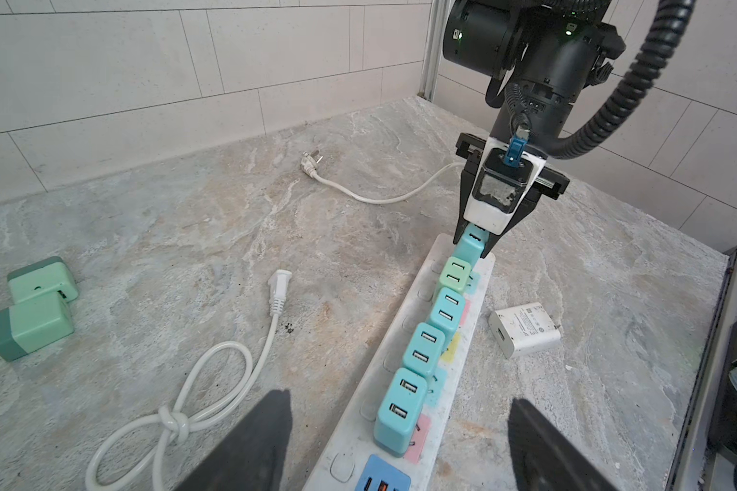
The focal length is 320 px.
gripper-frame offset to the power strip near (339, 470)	Left: 1.9 in, then down: 7.4 in, then forward: 3.0 in.
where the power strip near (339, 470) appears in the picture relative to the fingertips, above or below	Below.
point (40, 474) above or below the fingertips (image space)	Below.
